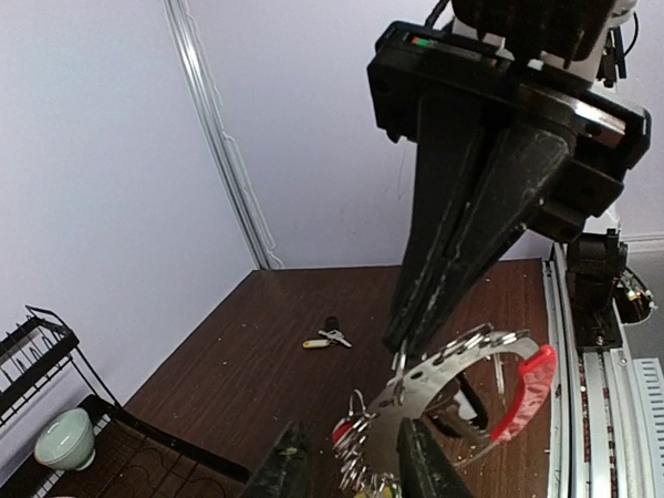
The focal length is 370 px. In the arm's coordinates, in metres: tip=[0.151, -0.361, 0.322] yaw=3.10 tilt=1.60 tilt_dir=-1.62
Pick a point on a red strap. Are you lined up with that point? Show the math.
Red strap: at (535, 371)
Where the gripper would land, going straight down: below the image
Error right in the image ≈ 0.061 m
Error up in the image ≈ 0.028 m
Image right, in the arm's axes = (cos(yaw), sin(yaw)) = (cos(3.10), sin(3.10)) = (-0.999, 0.042)
Image up, in the arm's axes = (-sin(yaw), cos(yaw)) = (-0.042, -0.999)
Move = error right × image right + error up × image up = 0.061 × (-0.999, 0.042) + 0.028 × (-0.042, -0.999) = (-0.062, -0.025) m
Goal = tip + move = (0.151, -0.361) + (-0.062, -0.025) = (0.089, -0.386) m
Length of the move = √((-0.062)² + (-0.025)²) = 0.067 m
Lined up (within 0.02 m)? 0.067 ≥ 0.02, so no
